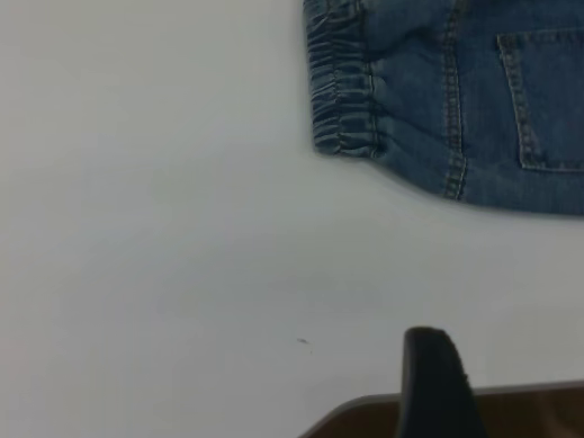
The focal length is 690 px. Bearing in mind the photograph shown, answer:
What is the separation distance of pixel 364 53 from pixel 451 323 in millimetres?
188

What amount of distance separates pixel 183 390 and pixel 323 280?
10.0 centimetres

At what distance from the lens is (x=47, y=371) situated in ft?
1.267

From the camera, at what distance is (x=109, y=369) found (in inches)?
15.12

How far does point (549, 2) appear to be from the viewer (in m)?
0.478

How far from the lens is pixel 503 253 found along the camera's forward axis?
408 mm

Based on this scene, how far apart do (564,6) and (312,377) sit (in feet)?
1.019

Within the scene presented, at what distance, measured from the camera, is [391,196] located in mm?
431

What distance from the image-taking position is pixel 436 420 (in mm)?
93

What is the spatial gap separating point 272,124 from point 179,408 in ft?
0.635

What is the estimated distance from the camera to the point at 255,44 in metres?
0.492

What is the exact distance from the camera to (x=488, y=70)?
18.06 inches

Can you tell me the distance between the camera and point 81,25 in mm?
507

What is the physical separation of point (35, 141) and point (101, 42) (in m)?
0.089

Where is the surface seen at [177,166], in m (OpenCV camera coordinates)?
(-0.075, -0.035, 0.451)

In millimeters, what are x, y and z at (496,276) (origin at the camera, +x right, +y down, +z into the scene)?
(119, 34, 400)

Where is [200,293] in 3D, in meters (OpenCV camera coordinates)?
(-0.054, 0.044, 0.406)

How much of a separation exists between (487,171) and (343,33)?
0.442 ft
